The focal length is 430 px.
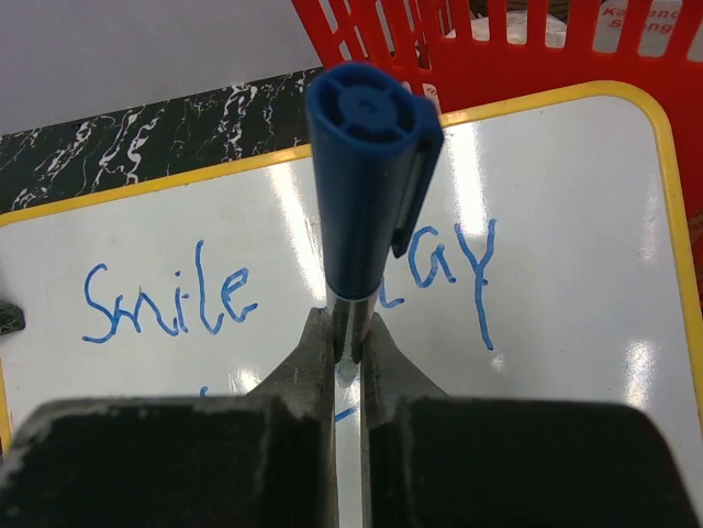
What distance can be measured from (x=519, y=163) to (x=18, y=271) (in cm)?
26.8

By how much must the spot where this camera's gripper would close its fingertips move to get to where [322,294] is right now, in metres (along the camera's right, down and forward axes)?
(-0.014, -0.007, 0.053)

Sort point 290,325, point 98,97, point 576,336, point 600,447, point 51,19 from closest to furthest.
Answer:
point 600,447 < point 576,336 < point 290,325 < point 51,19 < point 98,97

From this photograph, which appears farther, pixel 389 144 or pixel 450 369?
pixel 450 369

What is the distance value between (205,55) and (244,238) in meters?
0.424

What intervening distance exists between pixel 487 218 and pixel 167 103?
0.538 metres

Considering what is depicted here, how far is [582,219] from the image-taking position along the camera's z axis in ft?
0.580

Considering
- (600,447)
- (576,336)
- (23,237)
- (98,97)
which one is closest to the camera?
(600,447)

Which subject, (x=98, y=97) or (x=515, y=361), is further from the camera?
(x=98, y=97)

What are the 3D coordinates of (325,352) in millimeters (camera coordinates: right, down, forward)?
(-7, 21, 106)

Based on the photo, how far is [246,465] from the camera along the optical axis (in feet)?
0.122

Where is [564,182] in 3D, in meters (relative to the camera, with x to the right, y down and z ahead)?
(0.087, -0.036, 0.178)

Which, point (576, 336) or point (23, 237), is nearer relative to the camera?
point (576, 336)

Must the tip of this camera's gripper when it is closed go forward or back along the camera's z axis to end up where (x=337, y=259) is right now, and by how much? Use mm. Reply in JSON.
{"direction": "back", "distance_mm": 78}

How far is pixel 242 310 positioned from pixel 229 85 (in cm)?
45.2

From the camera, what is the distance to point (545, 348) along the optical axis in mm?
180

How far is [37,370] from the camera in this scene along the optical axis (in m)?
0.237

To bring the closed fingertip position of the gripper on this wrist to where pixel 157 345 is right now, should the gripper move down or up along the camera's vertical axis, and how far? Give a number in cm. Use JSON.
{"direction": "down", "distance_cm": 2.0}

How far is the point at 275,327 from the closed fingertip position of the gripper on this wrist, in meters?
0.069

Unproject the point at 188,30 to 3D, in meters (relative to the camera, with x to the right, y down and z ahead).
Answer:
(-0.197, -0.280, 0.501)

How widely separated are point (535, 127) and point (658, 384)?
0.116 metres

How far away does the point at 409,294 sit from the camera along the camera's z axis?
19.3 centimetres

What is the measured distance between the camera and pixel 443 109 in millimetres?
233

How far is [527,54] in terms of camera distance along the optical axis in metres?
0.182

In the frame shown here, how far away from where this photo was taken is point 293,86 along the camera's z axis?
0.529 meters

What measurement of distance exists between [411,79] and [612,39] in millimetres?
94

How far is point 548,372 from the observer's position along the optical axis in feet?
0.589
